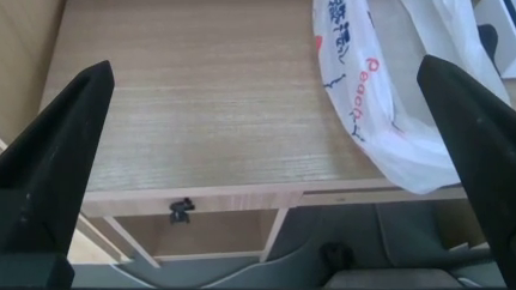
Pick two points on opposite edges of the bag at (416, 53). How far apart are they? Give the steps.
Physical span ≈ 18.2 cm
Edges: (325, 87), (477, 31)
Span in pixels = √((477 - 325)² + (87 - 31)²) = 162 px
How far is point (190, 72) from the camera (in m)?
0.509
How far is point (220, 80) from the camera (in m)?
0.502
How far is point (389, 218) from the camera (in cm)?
111.2
